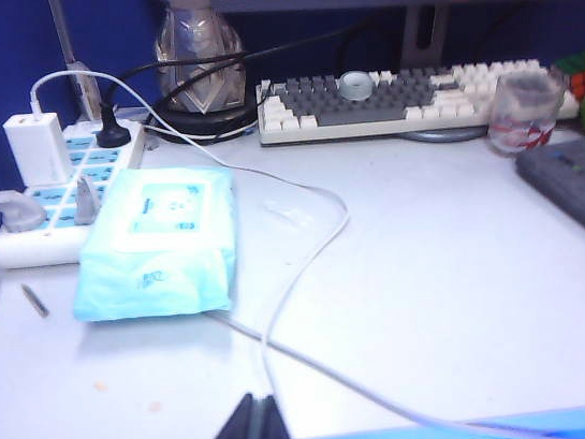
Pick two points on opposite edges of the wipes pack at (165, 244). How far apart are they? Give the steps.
True size: about 12.0 cm
Opposite edges: (84, 244), (235, 244)
Size in the image = 235 - 84 = 151 px
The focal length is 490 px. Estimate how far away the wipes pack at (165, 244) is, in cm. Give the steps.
Distance from the camera = focal length * true size / size in the image = 490 * 12.0 / 151 = 38.9 cm
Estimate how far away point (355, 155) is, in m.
0.64
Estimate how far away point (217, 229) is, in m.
0.42
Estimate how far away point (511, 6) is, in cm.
76.9
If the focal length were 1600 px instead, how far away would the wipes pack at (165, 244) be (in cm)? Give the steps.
Distance from the camera = focal length * true size / size in the image = 1600 * 12.0 / 151 = 127.2 cm
